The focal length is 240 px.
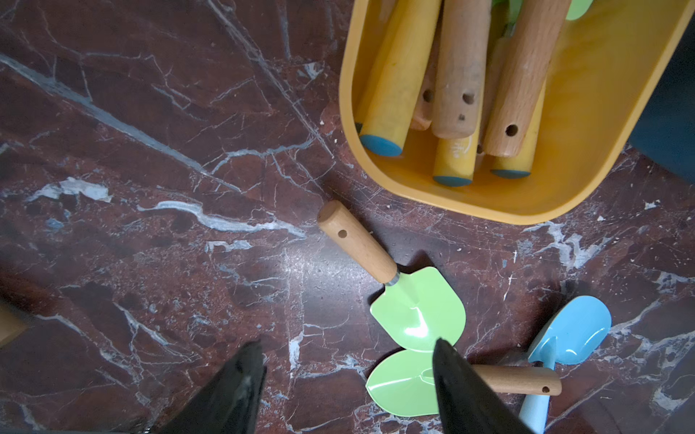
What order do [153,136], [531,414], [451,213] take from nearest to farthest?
[153,136] → [451,213] → [531,414]

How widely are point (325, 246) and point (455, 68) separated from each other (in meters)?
0.148

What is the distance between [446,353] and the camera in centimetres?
8.3

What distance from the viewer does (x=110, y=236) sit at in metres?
0.188

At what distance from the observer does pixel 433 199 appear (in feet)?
0.446

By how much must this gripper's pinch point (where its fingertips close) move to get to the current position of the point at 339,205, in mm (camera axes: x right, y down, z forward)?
(-5, -57, 73)

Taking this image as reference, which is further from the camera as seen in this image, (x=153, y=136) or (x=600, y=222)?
(x=600, y=222)

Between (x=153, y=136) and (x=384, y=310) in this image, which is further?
(x=384, y=310)

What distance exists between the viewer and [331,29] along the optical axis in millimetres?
164

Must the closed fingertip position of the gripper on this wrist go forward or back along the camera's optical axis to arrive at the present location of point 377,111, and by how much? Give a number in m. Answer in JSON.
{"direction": "forward", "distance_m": 0.032}

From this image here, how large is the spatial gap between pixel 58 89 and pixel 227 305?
0.597 ft

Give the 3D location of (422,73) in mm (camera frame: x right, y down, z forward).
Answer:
(41, -72, 132)

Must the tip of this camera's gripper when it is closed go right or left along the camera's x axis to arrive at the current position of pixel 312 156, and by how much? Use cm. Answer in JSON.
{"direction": "left", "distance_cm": 2.6}

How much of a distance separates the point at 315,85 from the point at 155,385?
11.61 inches

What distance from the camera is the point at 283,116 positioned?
0.177 metres

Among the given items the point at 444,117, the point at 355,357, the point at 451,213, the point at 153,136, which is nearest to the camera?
the point at 444,117

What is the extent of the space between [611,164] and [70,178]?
354mm

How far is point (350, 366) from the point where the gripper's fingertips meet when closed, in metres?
0.182

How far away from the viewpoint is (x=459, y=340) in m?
0.256

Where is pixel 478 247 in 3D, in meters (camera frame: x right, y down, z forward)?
(0.122, 0.028, 0.225)

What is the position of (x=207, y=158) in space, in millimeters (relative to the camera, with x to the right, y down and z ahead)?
(-102, -40, 180)

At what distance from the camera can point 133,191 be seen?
181 mm

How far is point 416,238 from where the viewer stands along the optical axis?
0.711ft

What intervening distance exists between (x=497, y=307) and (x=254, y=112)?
28.1 centimetres

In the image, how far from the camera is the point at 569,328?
24.6cm

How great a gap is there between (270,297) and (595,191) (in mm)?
308

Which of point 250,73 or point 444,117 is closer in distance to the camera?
point 444,117
